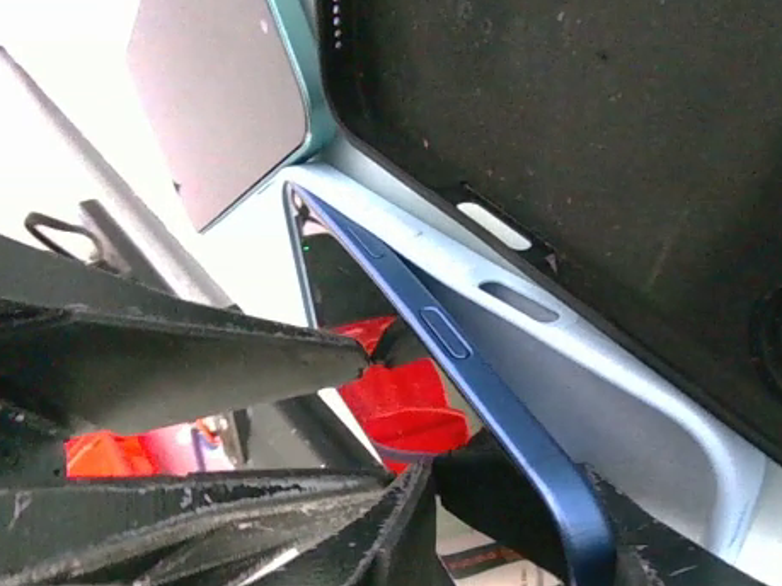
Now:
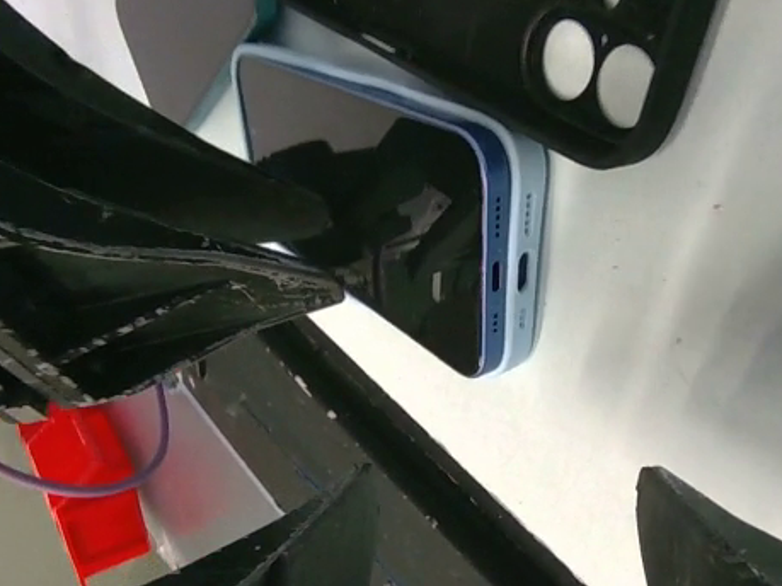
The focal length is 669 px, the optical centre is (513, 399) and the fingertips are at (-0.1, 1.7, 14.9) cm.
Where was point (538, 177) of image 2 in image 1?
[753, 489]
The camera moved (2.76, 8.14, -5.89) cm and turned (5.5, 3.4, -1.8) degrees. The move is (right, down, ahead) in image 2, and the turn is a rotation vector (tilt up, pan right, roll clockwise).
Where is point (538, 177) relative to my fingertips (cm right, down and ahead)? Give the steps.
Same point in image 1: (753, 489)
Lens distortion: small
Without the rotation = (753, 489) rotated by (-5.5, -3.4, 1.8) degrees = (709, 560)
Disparity in y = 560 - 177 = 383 px
Pixels from centre = 560 - 399 = 161 px
Depth = (focal length * move down - pixels from centre * move ahead) / disparity = (669 * 8.14 - 161 * (-5.89)) / 383 = (5445.66 - (-948.29)) / 383 = 6393.95 / 383 = 16.7 cm
Right of the camera = (x - centre x) * depth / focal length = (538 - 513) * 16.7 / 669 = 0.6 cm
Down from the camera = (y - centre y) * depth / focal length = (177 - 399) * 16.7 / 669 = -5.5 cm
Offset = (right, down, depth) - fingertips = (0.6, -5.5, 16.7) - (-0.1, 1.7, 14.9) = (0.7, -7.2, 1.8) cm
Would the fingertips close on that exact spot? no
